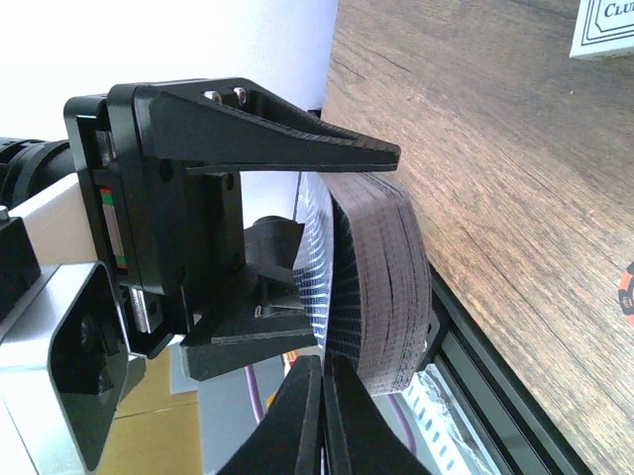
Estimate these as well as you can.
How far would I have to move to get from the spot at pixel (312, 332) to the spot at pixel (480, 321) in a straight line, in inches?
6.5 inches

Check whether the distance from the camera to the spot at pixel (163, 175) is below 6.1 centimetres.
no

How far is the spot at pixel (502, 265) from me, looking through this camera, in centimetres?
24.1 centimetres

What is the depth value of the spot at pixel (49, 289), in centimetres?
9.2 centimetres

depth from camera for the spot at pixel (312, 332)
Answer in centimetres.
14.9 centimetres

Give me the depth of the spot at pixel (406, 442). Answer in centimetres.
35.9 centimetres

